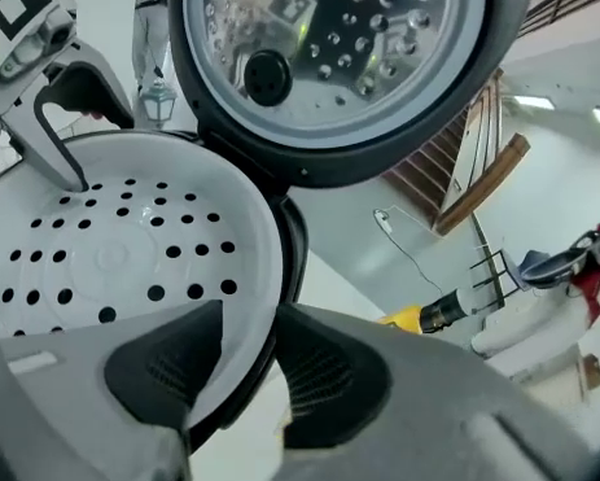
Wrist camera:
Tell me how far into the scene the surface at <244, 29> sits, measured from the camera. roughly 9.8 cm
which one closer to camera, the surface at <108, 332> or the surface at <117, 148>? the surface at <108, 332>
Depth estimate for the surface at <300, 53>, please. roughly 10.3 cm
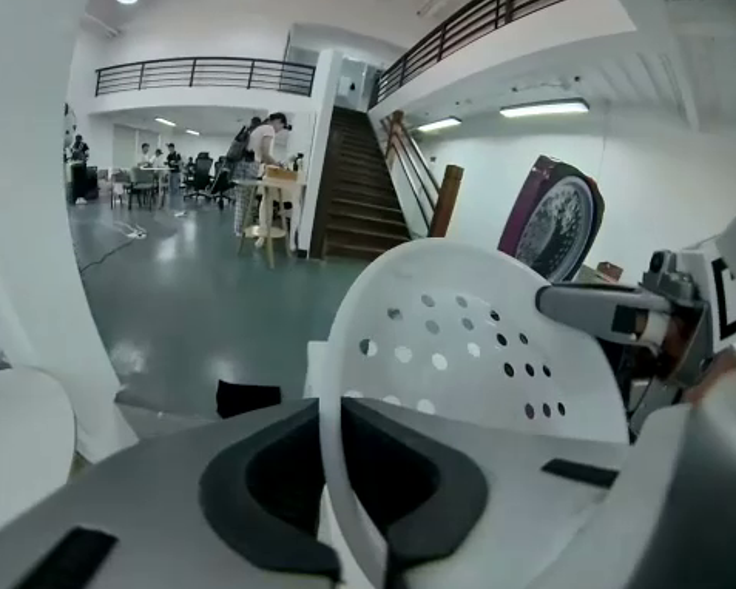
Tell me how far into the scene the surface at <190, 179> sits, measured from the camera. roughly 381.3 cm
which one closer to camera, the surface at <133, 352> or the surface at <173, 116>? the surface at <133, 352>
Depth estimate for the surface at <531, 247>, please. roughly 35.7 cm
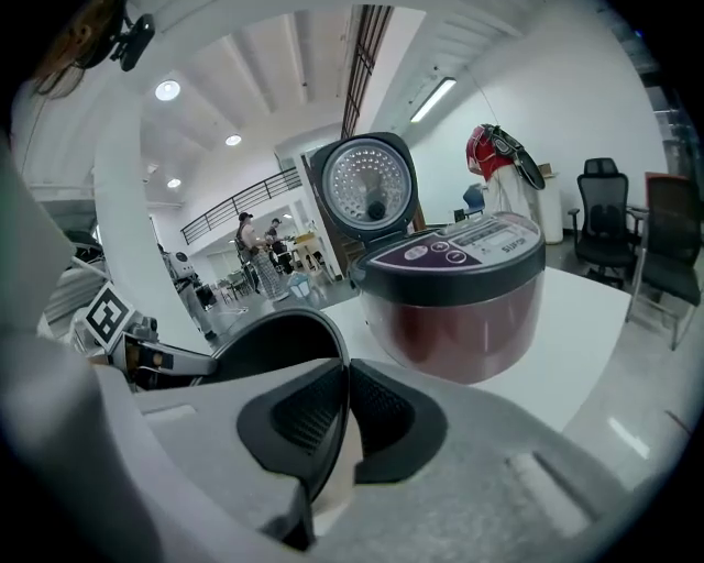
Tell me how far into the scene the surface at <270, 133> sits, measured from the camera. roughly 458.4 cm
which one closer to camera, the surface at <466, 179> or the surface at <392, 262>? the surface at <392, 262>
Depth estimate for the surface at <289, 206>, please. roughly 555.3 cm
